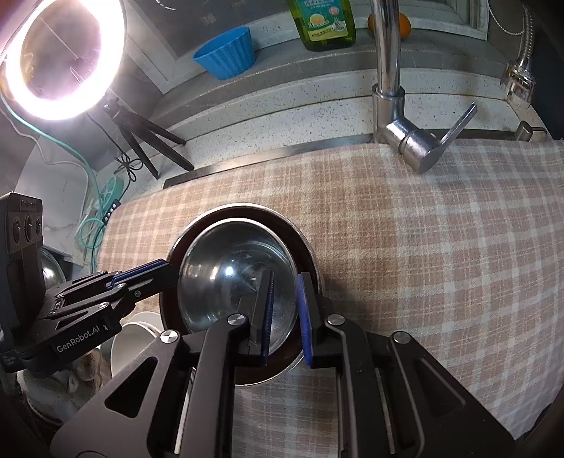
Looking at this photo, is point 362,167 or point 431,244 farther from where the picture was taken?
point 362,167

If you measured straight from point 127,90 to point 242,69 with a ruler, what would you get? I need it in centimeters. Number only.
26.7

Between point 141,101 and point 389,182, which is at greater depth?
point 141,101

